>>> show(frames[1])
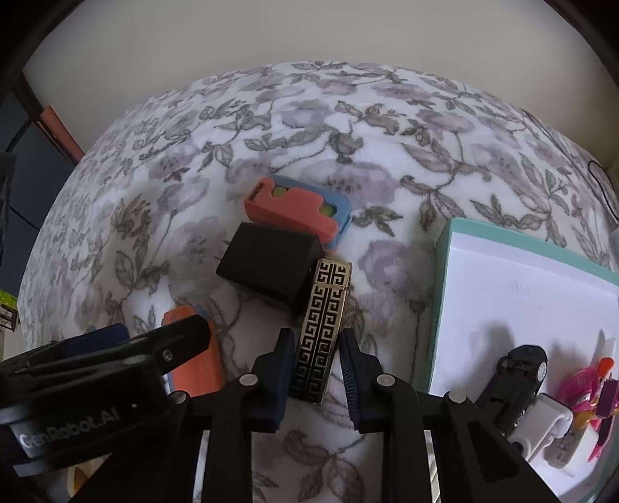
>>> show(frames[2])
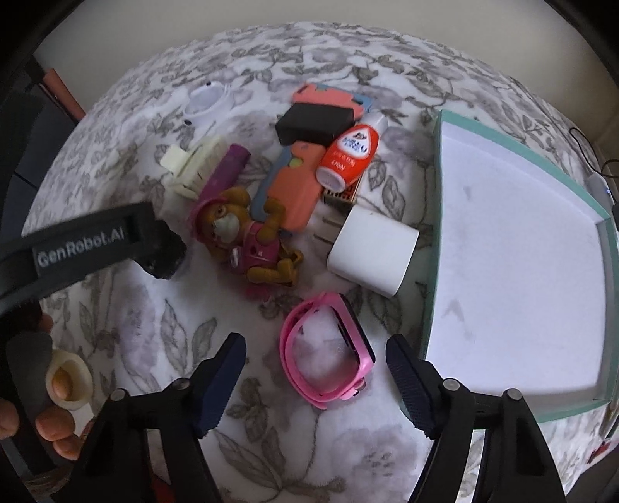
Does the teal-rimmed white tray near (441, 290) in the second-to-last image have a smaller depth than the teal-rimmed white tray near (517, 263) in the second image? yep
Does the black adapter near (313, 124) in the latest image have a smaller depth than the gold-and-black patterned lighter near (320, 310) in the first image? nope
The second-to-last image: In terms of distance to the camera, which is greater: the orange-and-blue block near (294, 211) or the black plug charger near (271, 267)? the orange-and-blue block
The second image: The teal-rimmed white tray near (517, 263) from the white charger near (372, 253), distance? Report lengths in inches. 5.2 in
